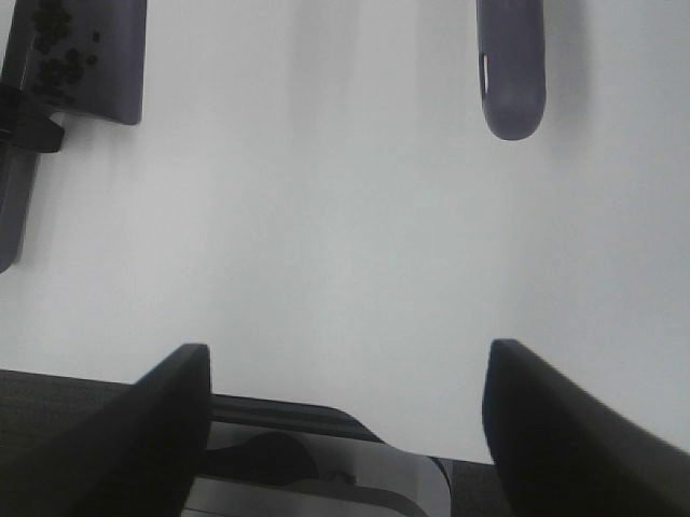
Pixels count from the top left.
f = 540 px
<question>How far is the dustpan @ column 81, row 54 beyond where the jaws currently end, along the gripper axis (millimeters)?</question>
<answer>375</answer>
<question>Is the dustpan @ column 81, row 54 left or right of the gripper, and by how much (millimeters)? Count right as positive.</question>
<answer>-209</answer>
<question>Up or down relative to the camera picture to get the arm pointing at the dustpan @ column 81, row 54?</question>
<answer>up</answer>
